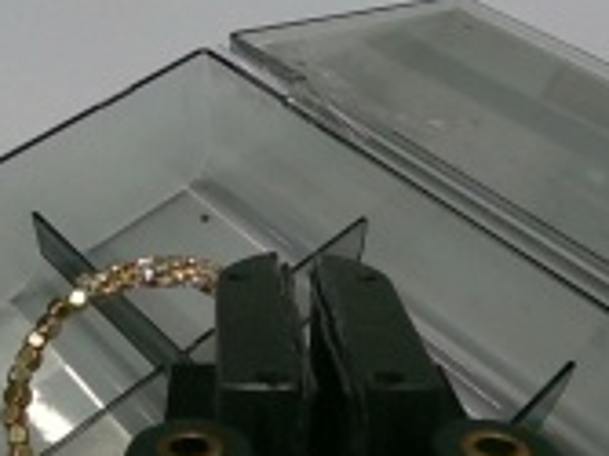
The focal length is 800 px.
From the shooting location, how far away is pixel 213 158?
0.233 meters

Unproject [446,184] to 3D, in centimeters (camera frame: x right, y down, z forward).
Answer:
(3.1, -0.9, 17.9)

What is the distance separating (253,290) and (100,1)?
0.804 feet

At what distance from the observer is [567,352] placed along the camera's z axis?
6.73 inches

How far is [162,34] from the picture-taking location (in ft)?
0.973

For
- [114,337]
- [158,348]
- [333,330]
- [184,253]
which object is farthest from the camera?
[184,253]

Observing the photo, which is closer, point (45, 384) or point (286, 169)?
point (45, 384)

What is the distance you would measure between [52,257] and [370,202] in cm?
8.2

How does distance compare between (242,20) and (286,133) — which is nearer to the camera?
(286,133)

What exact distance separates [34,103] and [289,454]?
219 millimetres

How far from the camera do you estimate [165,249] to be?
219 millimetres

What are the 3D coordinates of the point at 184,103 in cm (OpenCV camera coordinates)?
(-3.3, -3.3, 21.4)

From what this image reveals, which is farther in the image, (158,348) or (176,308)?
(176,308)

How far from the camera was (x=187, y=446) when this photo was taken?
0.071 metres

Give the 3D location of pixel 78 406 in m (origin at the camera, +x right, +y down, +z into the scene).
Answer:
(-0.054, 0.043, 0.184)

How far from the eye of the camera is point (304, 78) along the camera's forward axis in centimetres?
20.3

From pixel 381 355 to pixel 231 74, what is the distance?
13.7 cm

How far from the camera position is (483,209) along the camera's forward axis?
17.4 cm

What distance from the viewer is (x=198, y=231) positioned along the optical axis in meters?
0.225

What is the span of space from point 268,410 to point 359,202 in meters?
0.122

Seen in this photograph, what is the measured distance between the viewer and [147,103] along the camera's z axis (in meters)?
0.203

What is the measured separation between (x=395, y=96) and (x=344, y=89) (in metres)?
0.020

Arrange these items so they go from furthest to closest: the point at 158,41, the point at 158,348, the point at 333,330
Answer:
1. the point at 158,41
2. the point at 158,348
3. the point at 333,330
